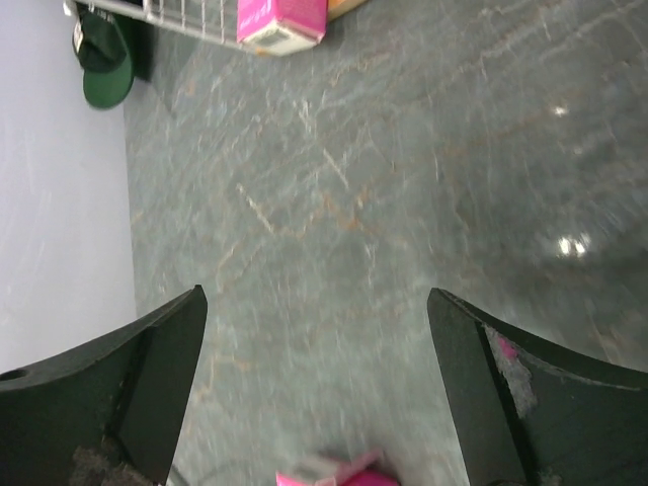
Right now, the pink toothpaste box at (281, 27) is 13 centimeters from the gripper tips.
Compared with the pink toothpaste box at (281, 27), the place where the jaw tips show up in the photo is lower.
